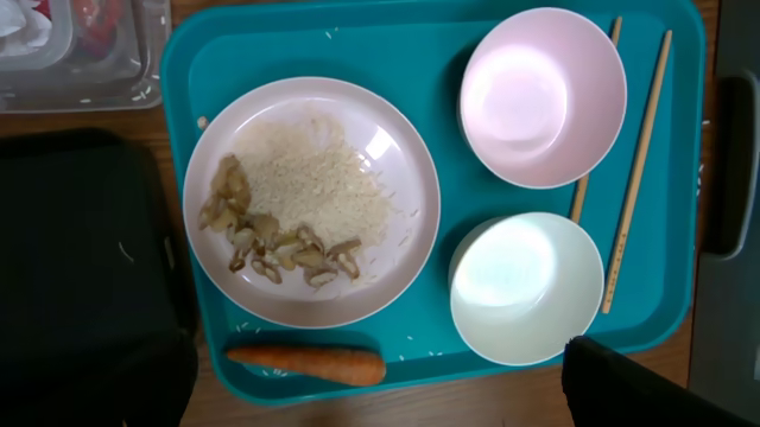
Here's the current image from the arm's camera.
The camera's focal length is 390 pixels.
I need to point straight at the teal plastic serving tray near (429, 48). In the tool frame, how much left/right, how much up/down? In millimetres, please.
Right 37 millimetres and up 57 millimetres.
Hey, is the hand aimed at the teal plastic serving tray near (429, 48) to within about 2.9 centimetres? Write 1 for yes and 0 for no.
0
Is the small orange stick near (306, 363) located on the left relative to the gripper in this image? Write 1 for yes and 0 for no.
1
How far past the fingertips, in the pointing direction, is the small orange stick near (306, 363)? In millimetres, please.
149 millimetres.
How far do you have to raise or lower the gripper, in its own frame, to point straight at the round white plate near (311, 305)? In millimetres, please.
Down 131 millimetres.
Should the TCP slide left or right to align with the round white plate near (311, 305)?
Left.
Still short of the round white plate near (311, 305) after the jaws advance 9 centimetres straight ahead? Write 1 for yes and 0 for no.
1
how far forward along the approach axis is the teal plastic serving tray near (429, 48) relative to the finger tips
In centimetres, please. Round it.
25 centimetres.
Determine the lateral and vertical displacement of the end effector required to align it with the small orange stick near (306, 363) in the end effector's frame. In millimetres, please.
Left 58 millimetres and down 166 millimetres.
